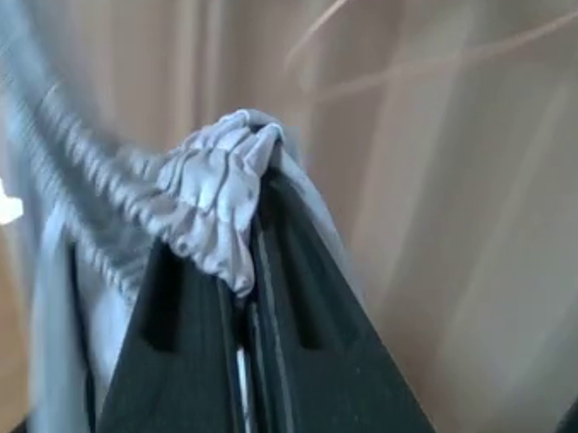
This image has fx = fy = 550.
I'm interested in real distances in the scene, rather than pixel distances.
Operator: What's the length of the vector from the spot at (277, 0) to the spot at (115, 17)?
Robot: Approximately 288 mm.
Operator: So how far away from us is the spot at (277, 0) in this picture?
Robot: Roughly 767 mm from the viewpoint.
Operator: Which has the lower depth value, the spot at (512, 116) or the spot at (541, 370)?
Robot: The spot at (512, 116) is nearer the lens.
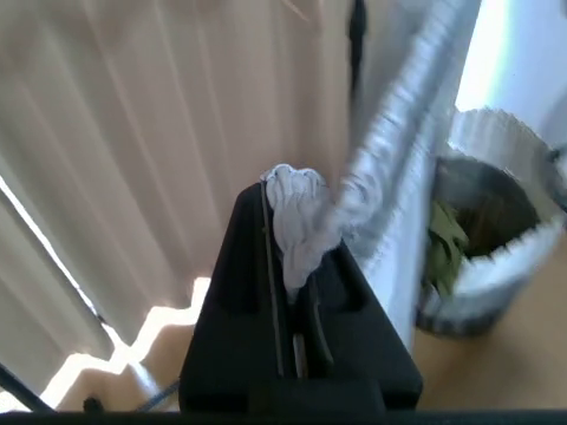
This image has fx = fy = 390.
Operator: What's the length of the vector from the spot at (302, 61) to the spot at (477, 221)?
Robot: Approximately 716 mm.
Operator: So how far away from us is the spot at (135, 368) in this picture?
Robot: Roughly 1029 mm from the viewpoint.
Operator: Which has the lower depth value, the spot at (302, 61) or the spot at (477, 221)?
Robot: The spot at (302, 61) is nearer the lens.
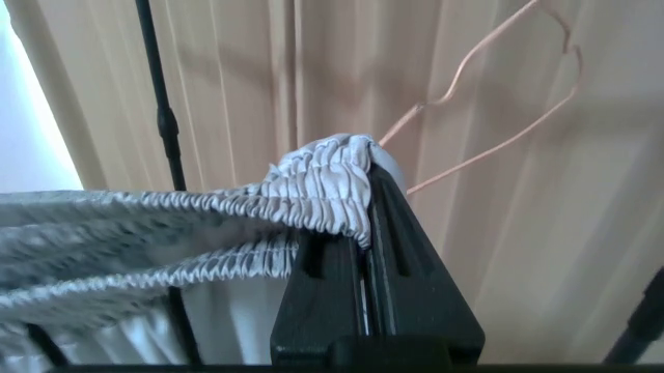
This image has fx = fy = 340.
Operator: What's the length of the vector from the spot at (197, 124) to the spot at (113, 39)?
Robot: Approximately 301 mm.
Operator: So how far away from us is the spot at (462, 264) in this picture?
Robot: Roughly 754 mm from the viewpoint.
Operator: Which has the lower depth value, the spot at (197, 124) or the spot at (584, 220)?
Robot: The spot at (584, 220) is nearer the lens.
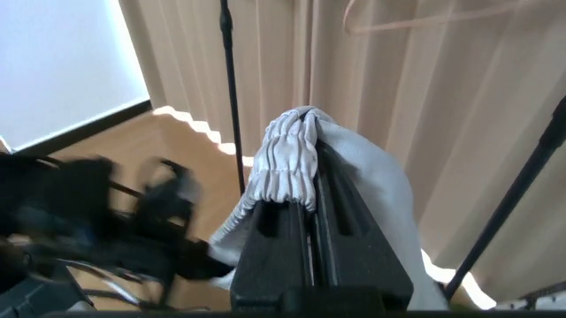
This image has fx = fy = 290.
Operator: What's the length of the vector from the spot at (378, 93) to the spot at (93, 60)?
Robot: Approximately 1695 mm.
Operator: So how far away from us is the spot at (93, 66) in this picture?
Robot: Roughly 1707 mm from the viewpoint.
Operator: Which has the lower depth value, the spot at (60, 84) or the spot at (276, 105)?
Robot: The spot at (276, 105) is nearer the lens.
